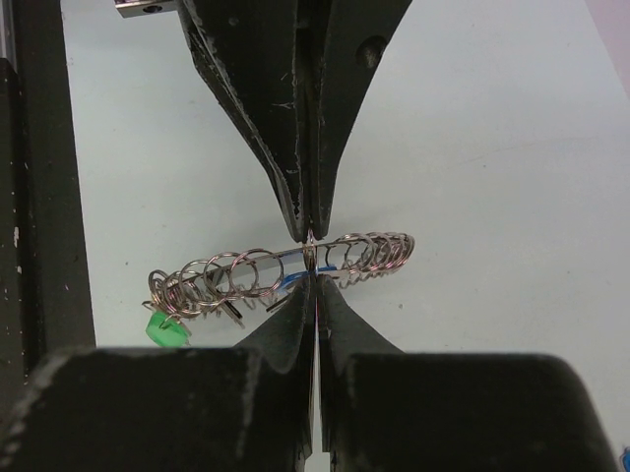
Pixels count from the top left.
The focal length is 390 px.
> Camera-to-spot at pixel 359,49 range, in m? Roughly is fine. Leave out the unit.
0.09
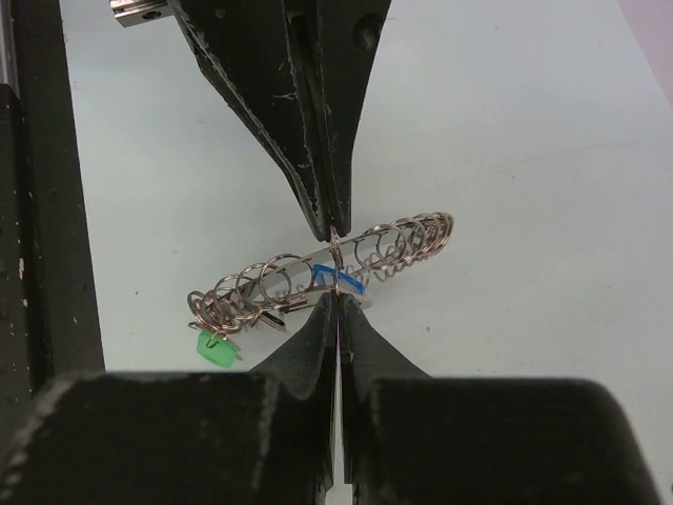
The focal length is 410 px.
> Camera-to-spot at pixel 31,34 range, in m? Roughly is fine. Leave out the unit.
0.34
